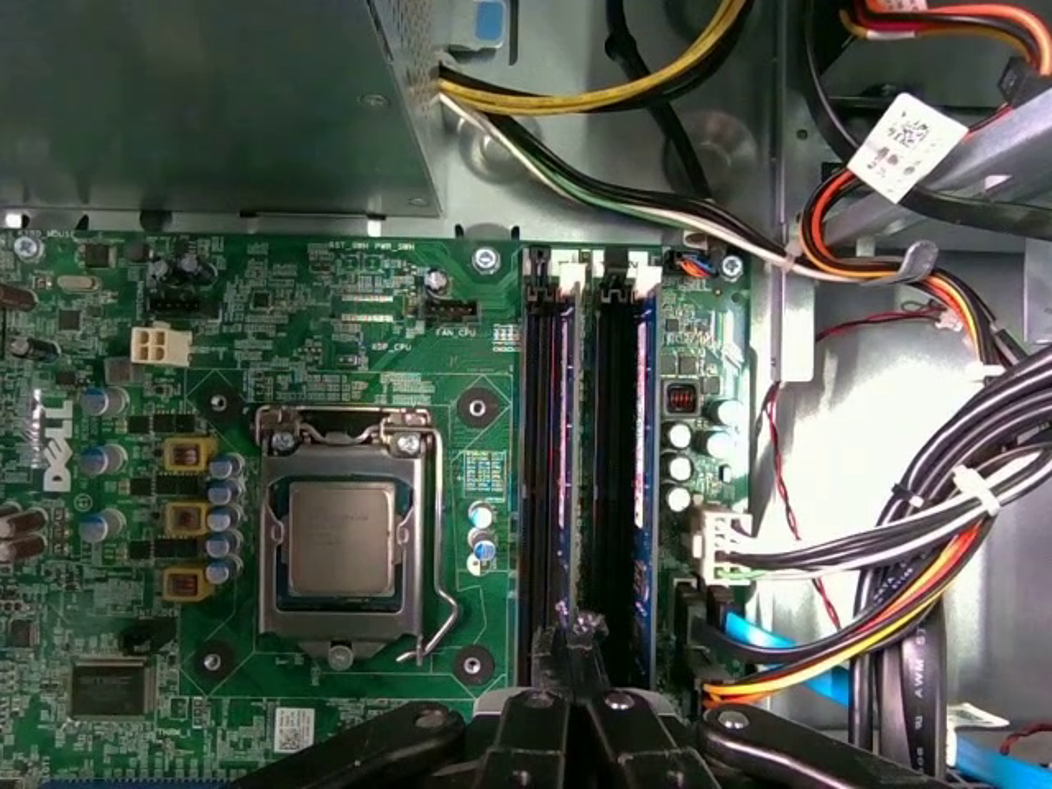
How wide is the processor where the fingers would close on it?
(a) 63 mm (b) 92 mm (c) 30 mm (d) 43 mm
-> (c)
